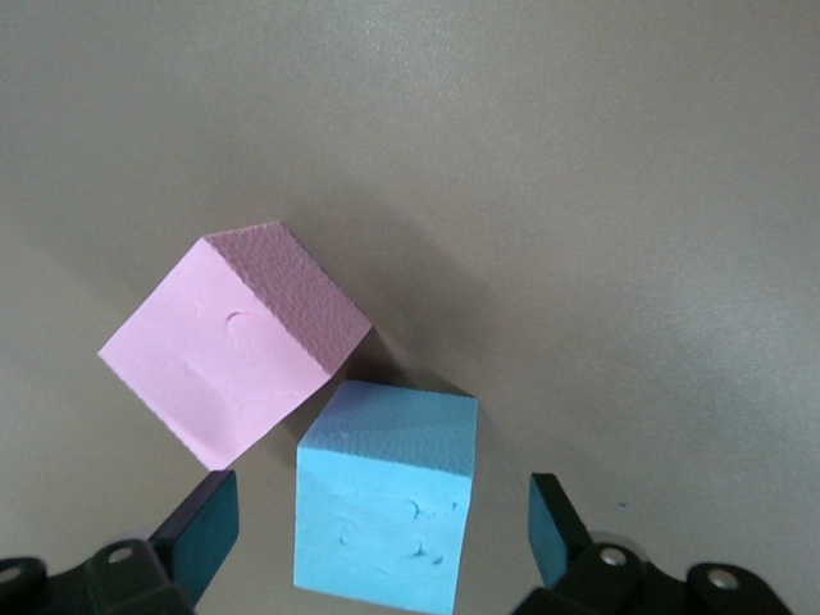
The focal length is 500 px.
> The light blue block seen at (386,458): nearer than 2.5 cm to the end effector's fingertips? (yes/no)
yes
